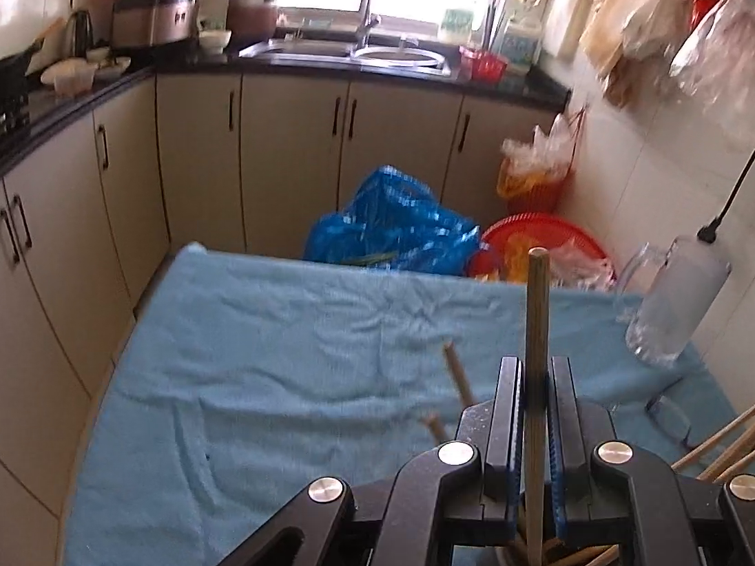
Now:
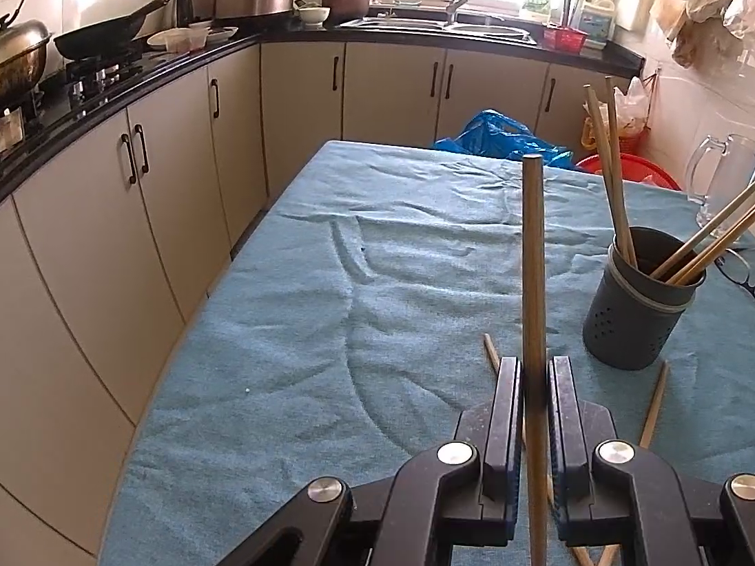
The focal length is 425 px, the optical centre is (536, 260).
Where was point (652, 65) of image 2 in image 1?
[579, 99]
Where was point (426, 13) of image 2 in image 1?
[336, 35]
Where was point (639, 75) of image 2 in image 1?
[564, 111]
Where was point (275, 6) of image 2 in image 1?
[172, 33]
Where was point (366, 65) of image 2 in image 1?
[264, 101]
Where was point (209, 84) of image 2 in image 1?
[96, 132]
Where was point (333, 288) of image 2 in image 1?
[183, 522]
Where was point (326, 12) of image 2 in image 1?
[227, 36]
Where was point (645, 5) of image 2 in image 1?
[575, 30]
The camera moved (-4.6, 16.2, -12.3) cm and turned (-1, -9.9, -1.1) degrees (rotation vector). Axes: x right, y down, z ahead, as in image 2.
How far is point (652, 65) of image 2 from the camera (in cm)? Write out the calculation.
In image 1: (579, 99)
Lens distortion: too large to triangulate
Depth by eye ≈ 133.7 cm
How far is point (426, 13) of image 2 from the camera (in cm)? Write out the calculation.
In image 1: (336, 35)
Lens distortion: too large to triangulate
Depth by eye ≈ 164.4 cm
